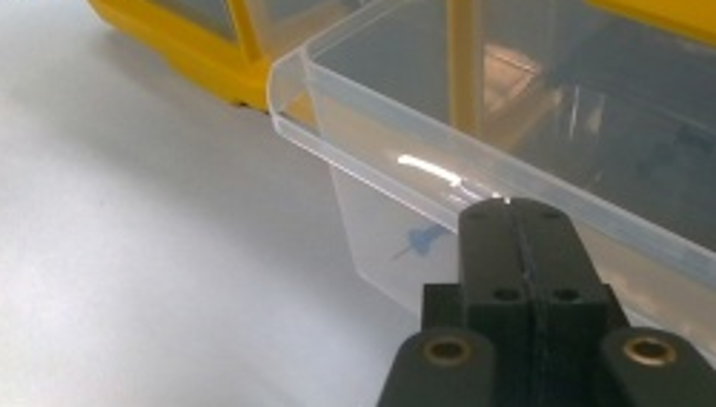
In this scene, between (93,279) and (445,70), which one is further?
(93,279)

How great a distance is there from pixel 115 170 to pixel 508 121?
0.589ft

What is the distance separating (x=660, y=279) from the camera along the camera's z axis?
0.309 feet

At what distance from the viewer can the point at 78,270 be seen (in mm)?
252

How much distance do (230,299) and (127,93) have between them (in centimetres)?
15.3

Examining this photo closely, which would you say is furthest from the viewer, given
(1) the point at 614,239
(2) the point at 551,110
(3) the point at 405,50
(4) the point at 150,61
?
(4) the point at 150,61

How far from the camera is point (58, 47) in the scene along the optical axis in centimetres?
37.4

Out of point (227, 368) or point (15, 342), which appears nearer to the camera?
point (227, 368)

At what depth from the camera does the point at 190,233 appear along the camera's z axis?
0.848 ft

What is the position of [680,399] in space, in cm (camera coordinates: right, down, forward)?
(3.2, 2.0, 5.8)

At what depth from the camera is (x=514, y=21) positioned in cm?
18.2

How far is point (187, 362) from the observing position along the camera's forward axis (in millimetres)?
216

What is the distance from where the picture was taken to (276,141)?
292 millimetres

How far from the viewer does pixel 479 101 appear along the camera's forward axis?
0.192 m

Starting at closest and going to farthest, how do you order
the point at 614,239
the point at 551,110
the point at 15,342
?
the point at 614,239 → the point at 551,110 → the point at 15,342

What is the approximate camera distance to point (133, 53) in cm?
36.1

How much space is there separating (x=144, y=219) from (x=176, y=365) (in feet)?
0.247

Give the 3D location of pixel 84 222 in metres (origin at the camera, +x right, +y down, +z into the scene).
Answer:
(-0.108, 0.008, 0.271)

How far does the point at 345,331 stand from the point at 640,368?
0.157 meters

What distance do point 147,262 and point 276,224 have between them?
0.049 m

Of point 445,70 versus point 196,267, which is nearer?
point 445,70

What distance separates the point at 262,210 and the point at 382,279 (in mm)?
75

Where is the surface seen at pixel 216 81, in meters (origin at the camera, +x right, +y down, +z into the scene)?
(-0.065, -0.058, 0.310)
